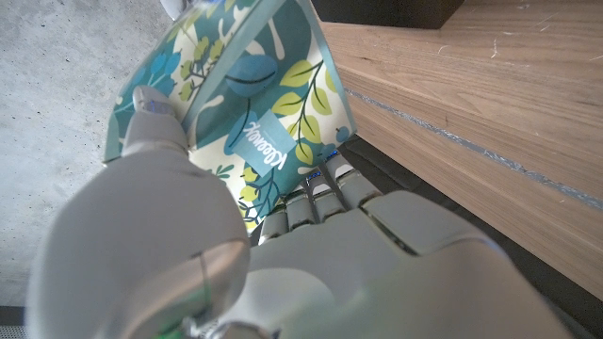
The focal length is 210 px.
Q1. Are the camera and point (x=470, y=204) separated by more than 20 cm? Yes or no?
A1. yes

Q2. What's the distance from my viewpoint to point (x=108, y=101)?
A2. It's roughly 76.8 cm from the lens.

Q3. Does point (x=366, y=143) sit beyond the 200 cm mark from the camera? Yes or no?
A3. no

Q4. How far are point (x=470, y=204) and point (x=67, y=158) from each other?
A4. Somewhere around 130.9 cm.

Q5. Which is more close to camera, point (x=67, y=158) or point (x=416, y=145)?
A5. Closer: point (x=416, y=145)

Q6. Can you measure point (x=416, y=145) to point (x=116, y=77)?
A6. ~98.1 cm

